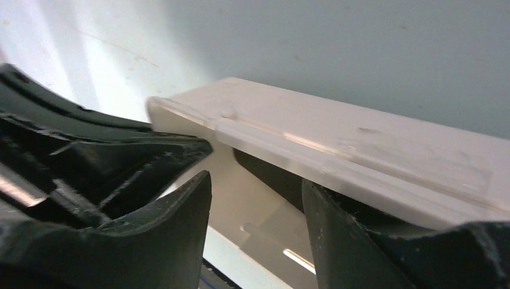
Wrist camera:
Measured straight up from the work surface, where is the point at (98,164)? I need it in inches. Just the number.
3.8
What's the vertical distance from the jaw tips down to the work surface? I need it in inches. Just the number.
1.9
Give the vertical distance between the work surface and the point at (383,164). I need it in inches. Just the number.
2.3
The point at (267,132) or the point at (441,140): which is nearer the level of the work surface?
point at (441,140)
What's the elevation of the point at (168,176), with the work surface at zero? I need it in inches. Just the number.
2.5
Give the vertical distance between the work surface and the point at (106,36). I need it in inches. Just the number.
0.0
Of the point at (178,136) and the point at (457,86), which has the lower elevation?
point at (457,86)
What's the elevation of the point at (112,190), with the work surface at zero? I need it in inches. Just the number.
3.8
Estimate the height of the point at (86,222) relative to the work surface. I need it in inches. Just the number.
4.6
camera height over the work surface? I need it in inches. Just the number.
5.5
